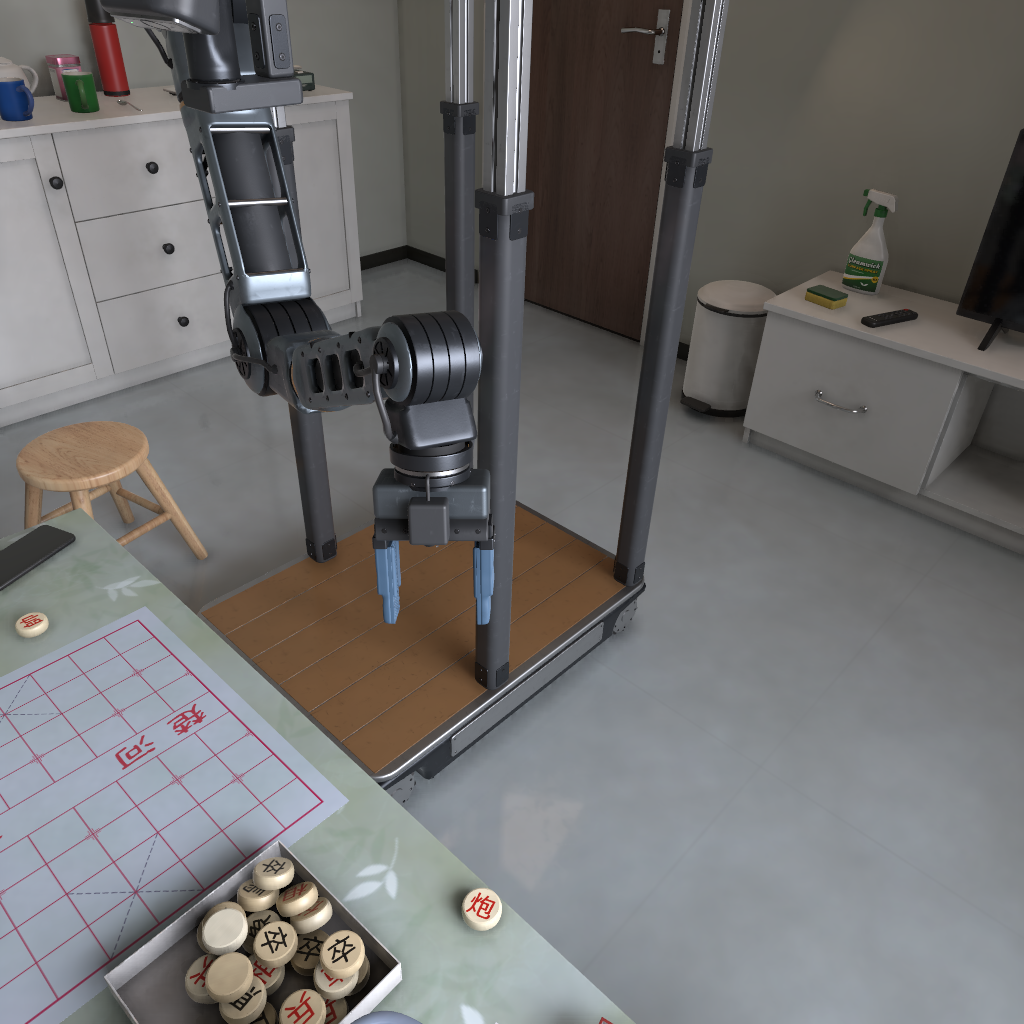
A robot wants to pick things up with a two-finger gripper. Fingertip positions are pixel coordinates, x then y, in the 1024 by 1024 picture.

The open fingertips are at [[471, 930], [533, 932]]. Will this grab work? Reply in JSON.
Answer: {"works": false, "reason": "finger_hits_object"}

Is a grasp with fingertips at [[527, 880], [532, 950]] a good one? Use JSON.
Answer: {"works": false, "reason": "misses"}

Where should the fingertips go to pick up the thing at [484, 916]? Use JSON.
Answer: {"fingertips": [[451, 912], [512, 913]]}

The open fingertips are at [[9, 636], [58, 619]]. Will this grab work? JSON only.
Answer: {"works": true}

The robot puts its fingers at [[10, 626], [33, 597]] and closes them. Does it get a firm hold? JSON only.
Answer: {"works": false, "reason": "misses"}

